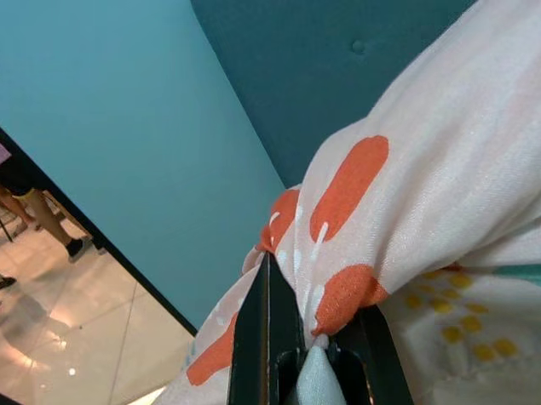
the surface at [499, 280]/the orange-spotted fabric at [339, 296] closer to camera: the orange-spotted fabric at [339, 296]
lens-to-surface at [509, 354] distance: 10.0 centimeters
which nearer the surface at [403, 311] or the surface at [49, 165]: the surface at [403, 311]
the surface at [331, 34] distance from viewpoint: 57.7 centimeters
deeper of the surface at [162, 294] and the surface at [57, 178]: the surface at [162, 294]
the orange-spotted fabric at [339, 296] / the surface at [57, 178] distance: 78.8 centimeters
